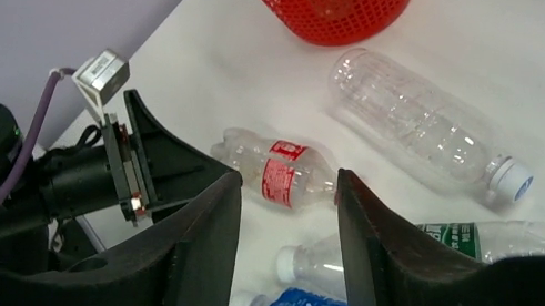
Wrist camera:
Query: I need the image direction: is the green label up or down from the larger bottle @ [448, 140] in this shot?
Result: Down
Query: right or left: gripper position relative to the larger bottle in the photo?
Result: Left
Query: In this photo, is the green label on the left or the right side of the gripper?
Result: Right
